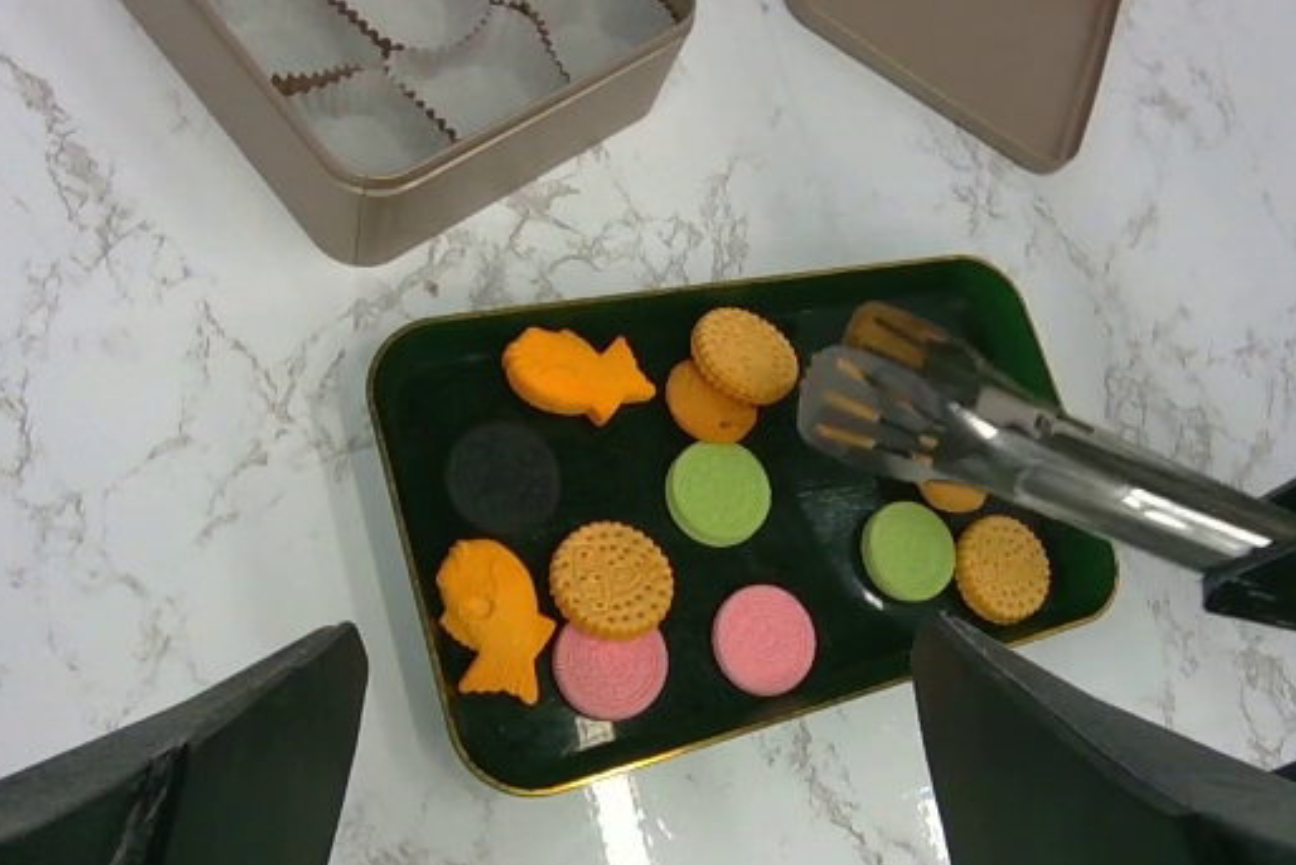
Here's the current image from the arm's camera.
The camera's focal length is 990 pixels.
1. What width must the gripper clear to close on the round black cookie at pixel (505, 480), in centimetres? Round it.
That'd be about 4 cm.
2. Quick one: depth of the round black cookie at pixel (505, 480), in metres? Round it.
About 0.38 m.
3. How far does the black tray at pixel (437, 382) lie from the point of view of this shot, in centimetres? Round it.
I'd say 39 cm.
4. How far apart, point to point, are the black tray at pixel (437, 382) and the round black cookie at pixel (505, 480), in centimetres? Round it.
My estimate is 5 cm.
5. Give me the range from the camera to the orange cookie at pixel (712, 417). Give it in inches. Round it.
The depth is 16 in.
